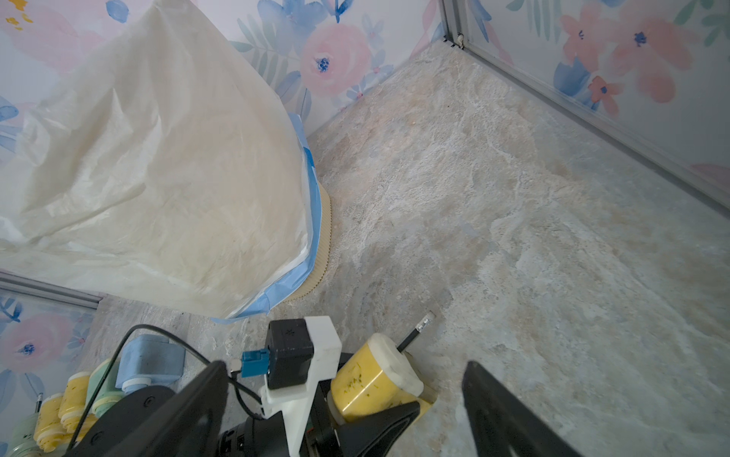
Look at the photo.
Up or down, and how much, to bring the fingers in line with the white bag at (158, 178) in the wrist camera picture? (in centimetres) up 3.6 centimeters
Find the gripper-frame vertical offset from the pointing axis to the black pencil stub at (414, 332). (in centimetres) down 12.2 centimeters
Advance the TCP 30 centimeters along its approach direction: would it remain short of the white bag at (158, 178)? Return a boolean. false
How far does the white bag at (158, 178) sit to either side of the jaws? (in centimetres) left 13.8 centimeters
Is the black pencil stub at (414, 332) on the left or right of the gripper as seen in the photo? right
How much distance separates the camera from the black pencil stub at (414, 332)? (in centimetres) 26.7 centimeters
